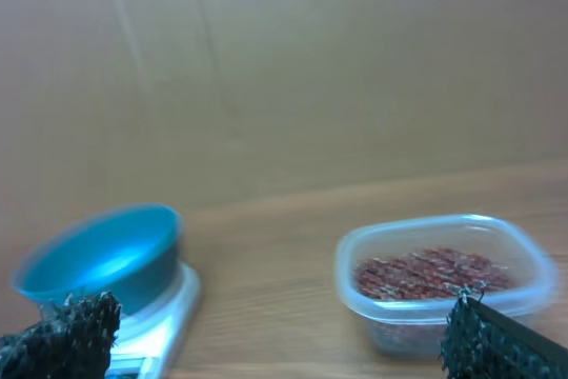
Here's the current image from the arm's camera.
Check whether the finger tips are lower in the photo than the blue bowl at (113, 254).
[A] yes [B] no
[A]

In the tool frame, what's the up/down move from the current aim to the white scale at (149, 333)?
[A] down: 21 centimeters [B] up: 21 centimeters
[A]

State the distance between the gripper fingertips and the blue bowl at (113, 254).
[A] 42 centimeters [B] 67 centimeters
[A]

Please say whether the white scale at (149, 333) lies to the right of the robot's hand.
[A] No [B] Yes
[A]

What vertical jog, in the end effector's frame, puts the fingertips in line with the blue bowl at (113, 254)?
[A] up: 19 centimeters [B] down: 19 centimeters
[B]

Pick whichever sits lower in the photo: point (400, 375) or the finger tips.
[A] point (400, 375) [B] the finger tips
[A]

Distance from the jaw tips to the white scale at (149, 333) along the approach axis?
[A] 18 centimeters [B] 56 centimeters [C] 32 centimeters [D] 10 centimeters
[A]

